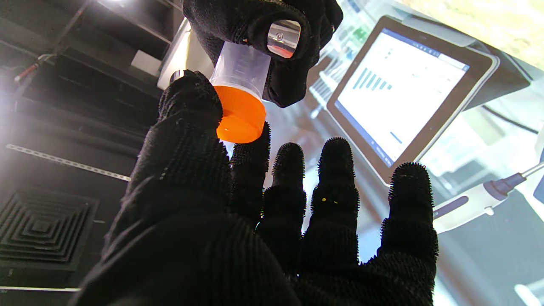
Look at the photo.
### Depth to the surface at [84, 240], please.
1.750 m.

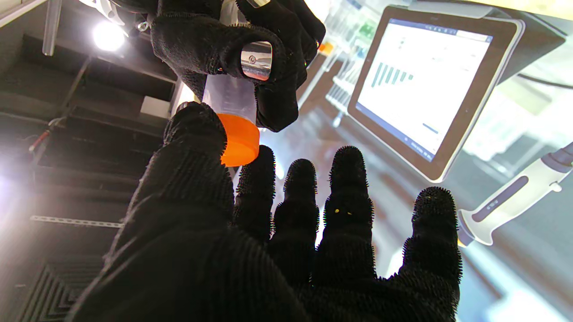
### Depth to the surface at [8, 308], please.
1.639 m.

